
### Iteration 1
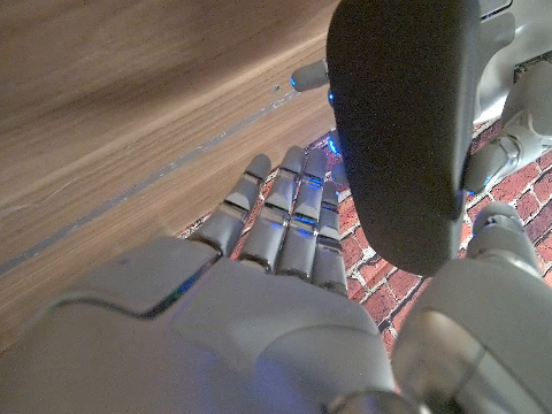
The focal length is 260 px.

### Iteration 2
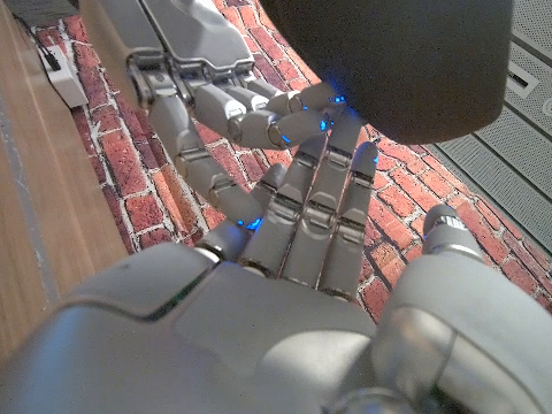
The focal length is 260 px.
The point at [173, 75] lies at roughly 17 cm from the camera.
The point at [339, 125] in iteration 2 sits 13 cm from the camera.
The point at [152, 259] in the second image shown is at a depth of 8 cm.
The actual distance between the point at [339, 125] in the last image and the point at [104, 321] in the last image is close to 12 cm.
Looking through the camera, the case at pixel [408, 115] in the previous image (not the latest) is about 10 cm away.
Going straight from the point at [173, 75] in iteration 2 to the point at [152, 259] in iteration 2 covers 13 cm.
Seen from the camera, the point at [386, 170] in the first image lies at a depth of 12 cm.
